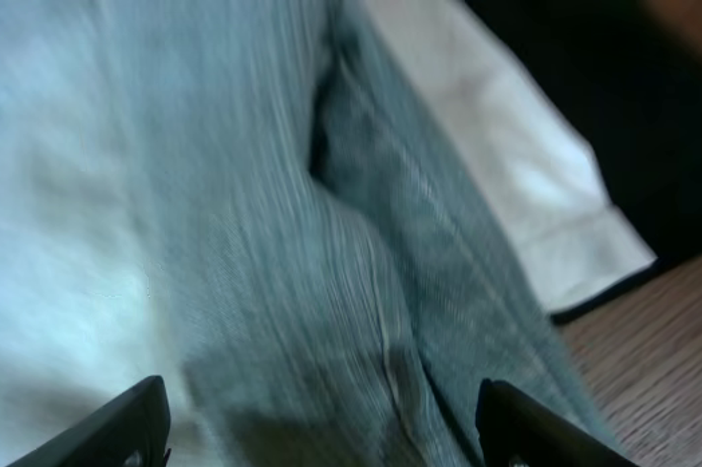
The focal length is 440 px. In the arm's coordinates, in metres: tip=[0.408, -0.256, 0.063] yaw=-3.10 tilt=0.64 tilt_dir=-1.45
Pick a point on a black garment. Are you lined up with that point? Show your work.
Black garment: pixel (638, 94)
Where the gripper would land if it went straight down: (339, 380)
Gap right in the image ≈ 0.107 m
Gap up in the image ≈ 0.098 m
Image right, in the arm's axes = (cos(yaw), sin(yaw)) = (cos(-3.10), sin(-3.10)) = (-0.999, -0.042)
Image up, in the arm's axes = (-sin(yaw), cos(yaw)) = (0.042, -0.999)
Move = gap right × image right + gap up × image up = 0.107 × (-0.999, -0.042) + 0.098 × (0.042, -0.999) = (-0.103, -0.102) m
New position = tip + move = (0.408, -0.256) + (-0.103, -0.102) = (0.305, -0.358) m
Length of the move = √((-0.103)² + (-0.102)²) = 0.145 m
Lined up (within 0.02 m)? 0.145 ≥ 0.02, so no
